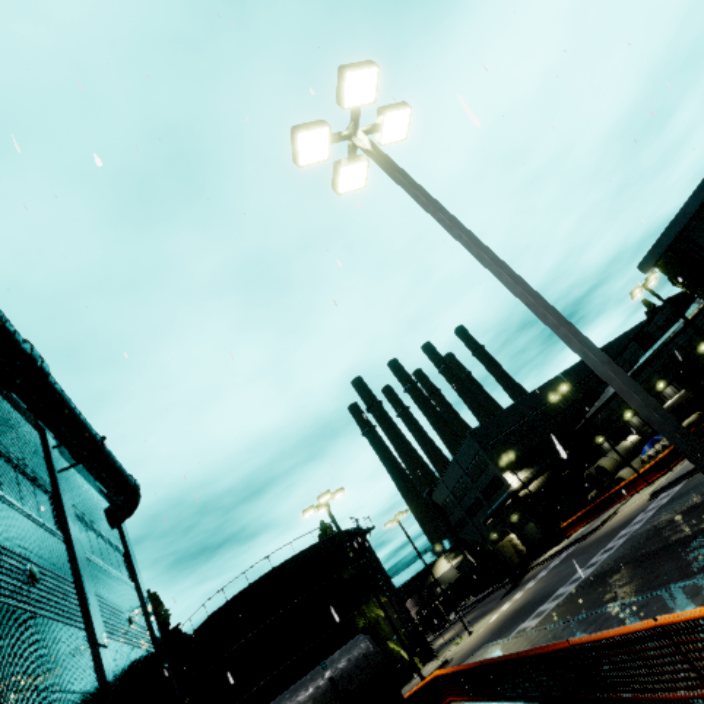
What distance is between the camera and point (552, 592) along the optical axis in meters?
27.9

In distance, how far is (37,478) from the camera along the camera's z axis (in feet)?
51.3

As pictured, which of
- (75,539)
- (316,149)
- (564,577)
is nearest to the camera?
(316,149)

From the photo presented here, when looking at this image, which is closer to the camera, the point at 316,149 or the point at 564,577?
the point at 316,149

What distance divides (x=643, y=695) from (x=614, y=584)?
11683 millimetres

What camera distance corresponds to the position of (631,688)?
8.50 metres

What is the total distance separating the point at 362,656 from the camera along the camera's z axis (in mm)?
12227

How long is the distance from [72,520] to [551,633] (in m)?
17.2

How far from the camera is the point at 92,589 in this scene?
15.8 metres

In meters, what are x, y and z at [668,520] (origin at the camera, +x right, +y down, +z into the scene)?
(14.69, 7.62, 21.83)

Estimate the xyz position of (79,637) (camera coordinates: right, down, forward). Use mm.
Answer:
(-7333, 7614, 13887)

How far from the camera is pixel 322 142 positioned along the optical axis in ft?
26.2

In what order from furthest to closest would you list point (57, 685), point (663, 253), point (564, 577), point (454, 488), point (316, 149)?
point (454, 488) → point (564, 577) → point (663, 253) → point (57, 685) → point (316, 149)

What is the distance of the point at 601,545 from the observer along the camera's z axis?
30281mm

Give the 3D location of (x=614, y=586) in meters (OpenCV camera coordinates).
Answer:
(10.13, 8.83, 18.47)

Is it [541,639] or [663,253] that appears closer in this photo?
[541,639]

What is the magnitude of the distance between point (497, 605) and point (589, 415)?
23.0 metres

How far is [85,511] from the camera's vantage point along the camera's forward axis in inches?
766

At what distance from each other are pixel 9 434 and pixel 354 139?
45.0ft

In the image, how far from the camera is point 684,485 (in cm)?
2718

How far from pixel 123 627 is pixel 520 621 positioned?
66.8ft

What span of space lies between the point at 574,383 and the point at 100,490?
2325 inches

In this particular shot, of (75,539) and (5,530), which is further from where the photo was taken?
(75,539)
